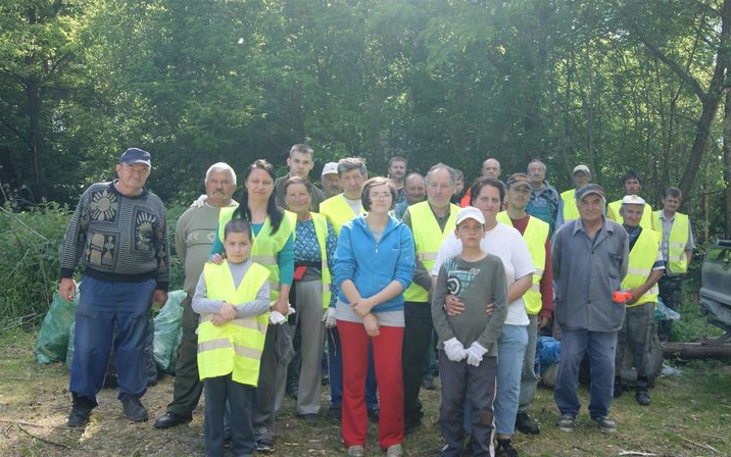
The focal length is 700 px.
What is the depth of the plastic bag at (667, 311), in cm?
793.0
